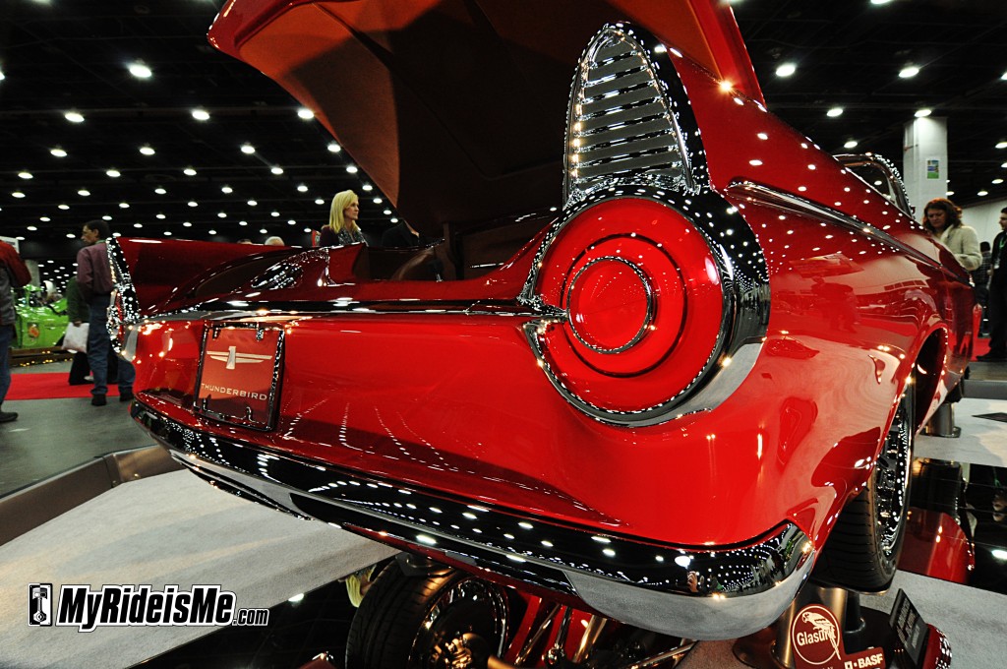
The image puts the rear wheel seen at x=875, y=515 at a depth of 1.74 m.
